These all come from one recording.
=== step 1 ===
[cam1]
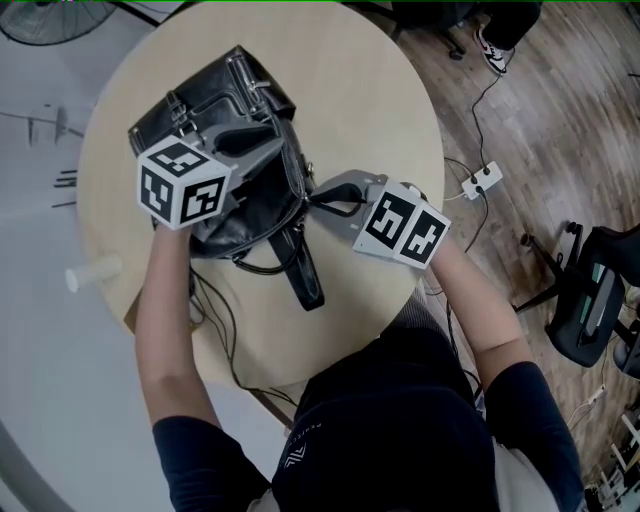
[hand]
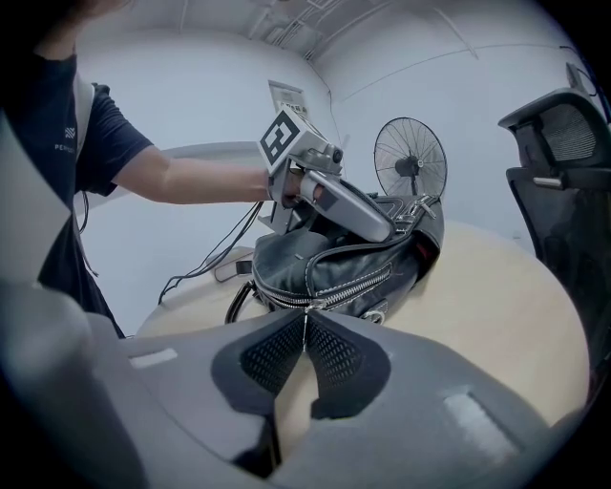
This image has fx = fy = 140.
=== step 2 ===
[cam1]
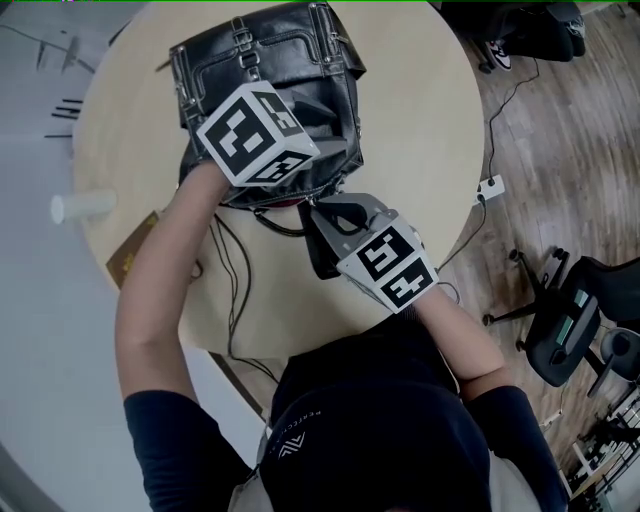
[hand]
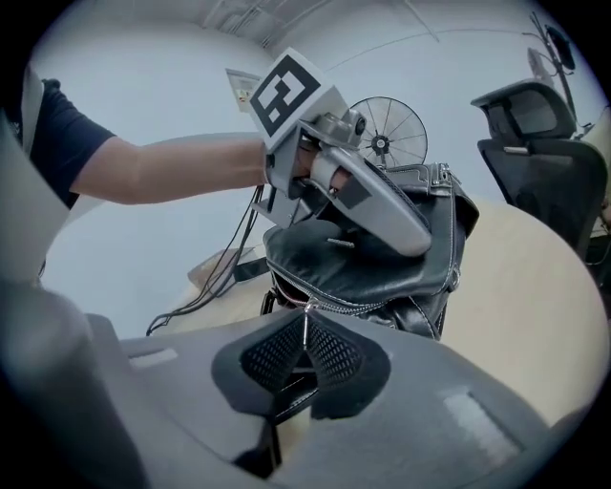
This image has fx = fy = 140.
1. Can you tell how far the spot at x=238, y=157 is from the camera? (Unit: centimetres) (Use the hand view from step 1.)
around 95.7 centimeters
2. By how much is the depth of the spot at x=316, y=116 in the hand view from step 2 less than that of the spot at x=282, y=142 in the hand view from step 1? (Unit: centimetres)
5.8 centimeters
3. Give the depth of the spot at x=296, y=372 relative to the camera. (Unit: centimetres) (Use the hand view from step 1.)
around 12.5 centimeters
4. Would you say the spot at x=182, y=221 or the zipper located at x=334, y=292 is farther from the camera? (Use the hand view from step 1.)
the spot at x=182, y=221
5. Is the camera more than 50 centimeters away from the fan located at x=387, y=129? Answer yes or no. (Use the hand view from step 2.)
yes
